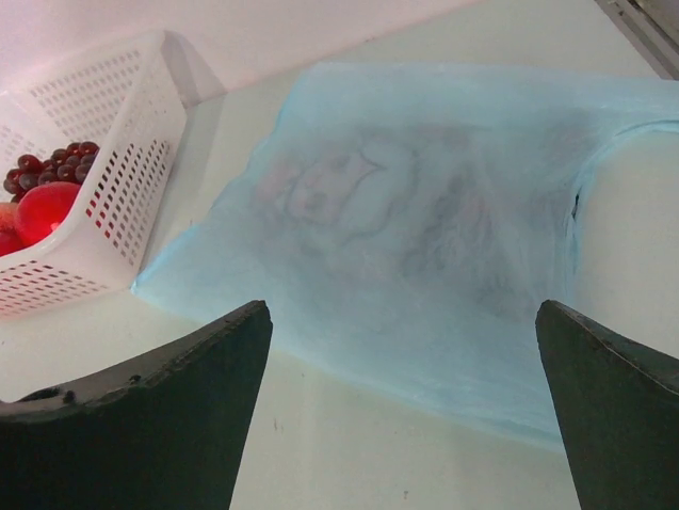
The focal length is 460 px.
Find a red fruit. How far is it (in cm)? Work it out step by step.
Position in the image: (44, 207)
Edge pixels: (18, 234), (69, 182)
Span in the image = sqrt((69 - 18)**2 + (234 - 182)**2) = 73 px
Physical span ~ 6.6 cm
Depth = focal length * physical span / span in the image = 460 * 6.6 / 73 = 41.6 cm
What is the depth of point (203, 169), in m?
0.526
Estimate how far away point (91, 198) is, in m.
0.375
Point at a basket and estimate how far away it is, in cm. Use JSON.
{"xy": [100, 98], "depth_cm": 58.8}
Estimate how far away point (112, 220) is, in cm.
40.7
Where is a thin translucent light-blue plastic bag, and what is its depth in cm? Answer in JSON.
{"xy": [392, 223], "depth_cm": 39.0}
